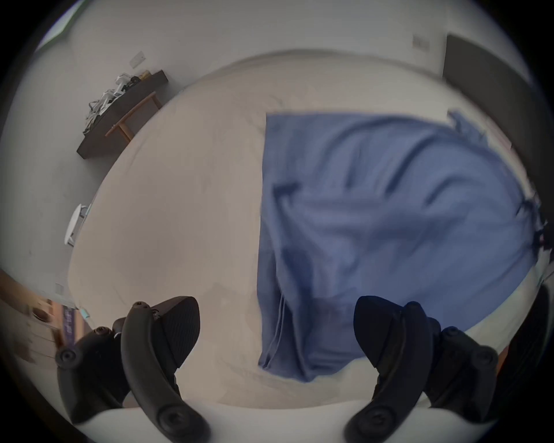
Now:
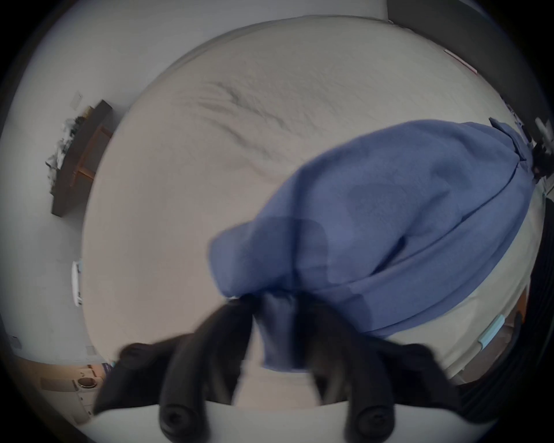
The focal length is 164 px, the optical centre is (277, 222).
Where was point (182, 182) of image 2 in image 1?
[227, 178]
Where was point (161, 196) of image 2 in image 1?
[201, 182]
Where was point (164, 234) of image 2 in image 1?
[194, 215]
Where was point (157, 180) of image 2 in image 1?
[201, 167]
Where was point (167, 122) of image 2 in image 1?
[223, 118]
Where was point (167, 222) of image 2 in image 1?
[202, 207]
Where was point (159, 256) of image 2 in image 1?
[182, 233]
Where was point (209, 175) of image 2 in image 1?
[254, 182]
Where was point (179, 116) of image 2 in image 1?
[236, 118]
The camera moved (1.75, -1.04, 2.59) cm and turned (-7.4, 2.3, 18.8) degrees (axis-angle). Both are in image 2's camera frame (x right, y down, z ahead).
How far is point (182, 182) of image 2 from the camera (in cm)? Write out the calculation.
Same point in image 1: (227, 178)
Lens distortion: too large to triangulate
Estimated depth ≈ 17.0 cm
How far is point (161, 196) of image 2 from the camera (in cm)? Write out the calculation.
Same point in image 1: (201, 182)
Lens distortion: too large to triangulate
Estimated depth ≈ 17.7 cm
